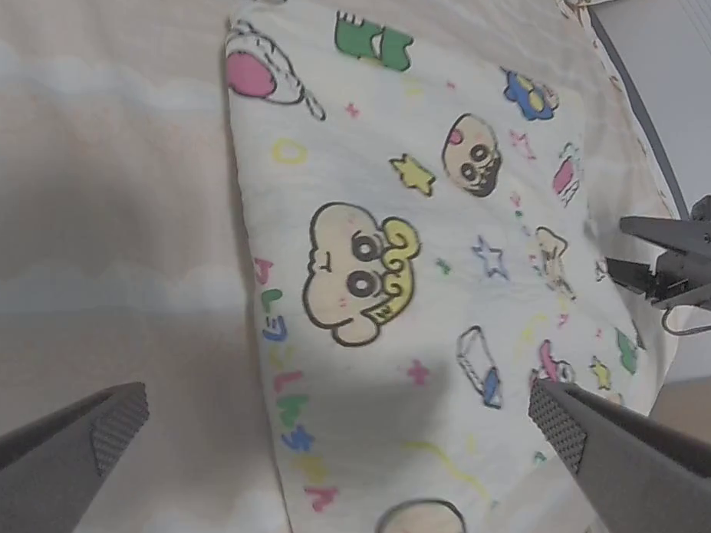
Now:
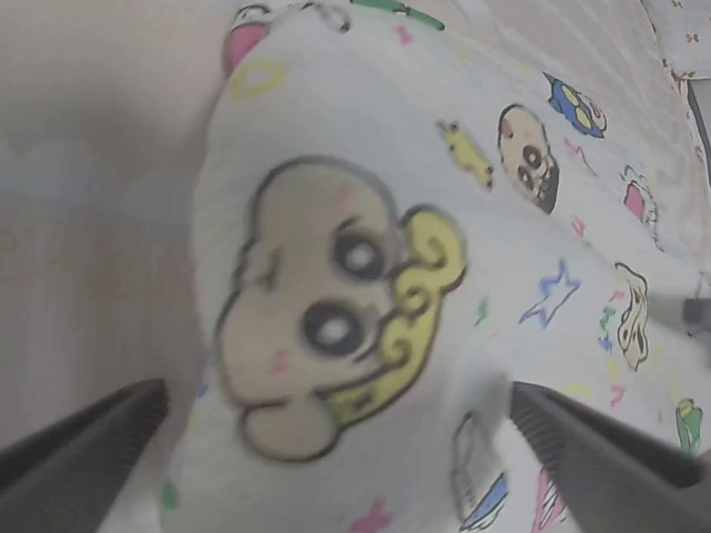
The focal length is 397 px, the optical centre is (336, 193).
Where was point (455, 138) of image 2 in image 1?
moved
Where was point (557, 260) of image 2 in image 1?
moved
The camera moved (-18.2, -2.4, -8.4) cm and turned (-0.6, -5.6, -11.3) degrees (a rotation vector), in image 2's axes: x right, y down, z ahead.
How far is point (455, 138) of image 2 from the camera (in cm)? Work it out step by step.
In image 1: it moved, so can't triangulate
Depth: about 10.4 cm
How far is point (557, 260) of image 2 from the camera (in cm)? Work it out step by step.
In image 1: it moved, so can't triangulate
Depth: about 10.7 cm
